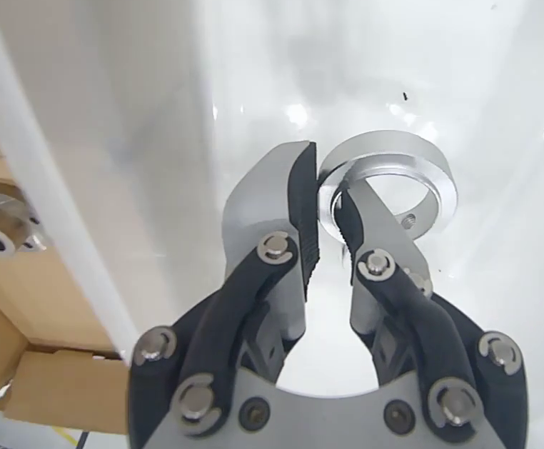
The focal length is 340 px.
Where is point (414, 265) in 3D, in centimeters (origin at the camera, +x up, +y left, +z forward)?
(-1.2, -3.9, 9.2)

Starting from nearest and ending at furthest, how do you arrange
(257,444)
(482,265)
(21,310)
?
(257,444) → (482,265) → (21,310)

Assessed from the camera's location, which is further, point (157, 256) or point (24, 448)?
point (24, 448)

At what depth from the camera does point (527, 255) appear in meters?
0.222

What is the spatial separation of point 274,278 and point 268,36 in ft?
0.345

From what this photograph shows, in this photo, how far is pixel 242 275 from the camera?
8.7cm

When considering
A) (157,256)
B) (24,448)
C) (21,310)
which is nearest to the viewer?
(157,256)

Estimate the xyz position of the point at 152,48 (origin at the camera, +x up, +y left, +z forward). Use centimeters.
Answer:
(6.0, 4.1, 11.6)

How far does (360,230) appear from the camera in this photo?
109mm

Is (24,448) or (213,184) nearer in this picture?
(213,184)

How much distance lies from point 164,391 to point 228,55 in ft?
0.421

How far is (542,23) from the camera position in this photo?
116 millimetres

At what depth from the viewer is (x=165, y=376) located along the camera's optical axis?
2.98 inches

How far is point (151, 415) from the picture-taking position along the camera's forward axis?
71 mm

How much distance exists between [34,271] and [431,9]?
328 millimetres

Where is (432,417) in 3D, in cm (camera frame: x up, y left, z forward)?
(-3.3, -2.7, 5.8)

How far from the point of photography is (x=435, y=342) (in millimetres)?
71

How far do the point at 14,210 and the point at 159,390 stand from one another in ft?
0.708

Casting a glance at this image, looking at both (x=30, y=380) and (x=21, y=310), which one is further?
(x=30, y=380)

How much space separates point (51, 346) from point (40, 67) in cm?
40.2

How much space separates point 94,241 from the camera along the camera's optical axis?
0.102m

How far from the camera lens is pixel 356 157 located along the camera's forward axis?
0.388 ft

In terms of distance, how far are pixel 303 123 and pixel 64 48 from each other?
109 mm
